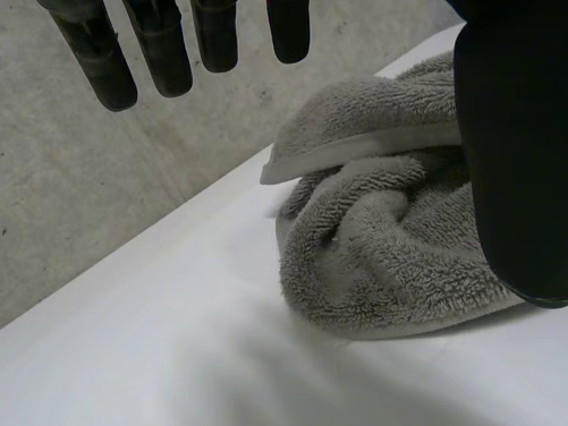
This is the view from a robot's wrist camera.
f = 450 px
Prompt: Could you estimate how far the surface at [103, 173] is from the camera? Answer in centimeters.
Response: 62.4 centimeters.

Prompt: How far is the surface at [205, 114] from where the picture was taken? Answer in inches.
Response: 27.2 inches.

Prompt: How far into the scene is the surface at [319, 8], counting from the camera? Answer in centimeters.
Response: 77.6 centimeters.

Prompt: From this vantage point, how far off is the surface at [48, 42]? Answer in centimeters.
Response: 57.5 centimeters.

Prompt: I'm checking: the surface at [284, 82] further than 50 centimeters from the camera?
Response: Yes.

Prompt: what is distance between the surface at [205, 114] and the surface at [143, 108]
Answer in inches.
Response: 3.7 inches.

